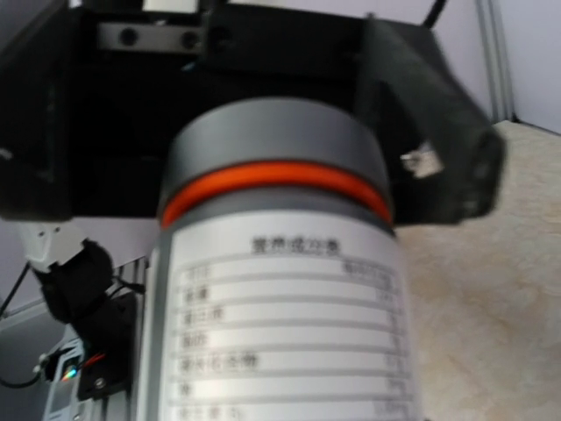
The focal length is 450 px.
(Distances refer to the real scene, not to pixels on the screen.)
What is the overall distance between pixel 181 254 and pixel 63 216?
72 mm

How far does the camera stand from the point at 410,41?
0.364 feet

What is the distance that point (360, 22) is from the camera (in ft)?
0.43

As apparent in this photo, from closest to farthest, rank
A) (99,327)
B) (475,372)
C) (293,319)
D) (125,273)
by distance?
(293,319)
(475,372)
(99,327)
(125,273)

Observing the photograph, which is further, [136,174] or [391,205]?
[136,174]

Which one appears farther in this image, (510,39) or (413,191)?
(510,39)

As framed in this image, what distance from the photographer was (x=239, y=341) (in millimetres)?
60

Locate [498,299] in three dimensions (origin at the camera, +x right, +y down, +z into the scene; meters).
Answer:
(0.223, 0.089, 0.417)

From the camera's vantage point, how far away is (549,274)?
0.42m

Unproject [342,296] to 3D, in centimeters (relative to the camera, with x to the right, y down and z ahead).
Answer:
(1.0, 1.2, 6.4)

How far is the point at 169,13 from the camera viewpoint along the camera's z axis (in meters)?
0.14

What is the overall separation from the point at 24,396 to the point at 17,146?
1.779 feet

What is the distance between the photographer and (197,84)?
0.446 ft

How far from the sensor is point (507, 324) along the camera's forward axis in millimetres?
384

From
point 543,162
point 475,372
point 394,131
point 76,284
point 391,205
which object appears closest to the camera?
point 391,205

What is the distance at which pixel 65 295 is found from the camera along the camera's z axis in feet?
1.52

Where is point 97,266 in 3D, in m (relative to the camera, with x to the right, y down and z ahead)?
(-0.206, 0.064, 0.494)

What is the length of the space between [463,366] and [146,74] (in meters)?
0.36

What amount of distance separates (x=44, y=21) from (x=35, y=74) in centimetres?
1.3

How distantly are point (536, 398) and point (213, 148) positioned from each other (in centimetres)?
35.4

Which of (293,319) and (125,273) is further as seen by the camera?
(125,273)

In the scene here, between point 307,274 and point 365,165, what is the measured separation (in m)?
0.03

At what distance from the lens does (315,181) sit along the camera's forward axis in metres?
0.07
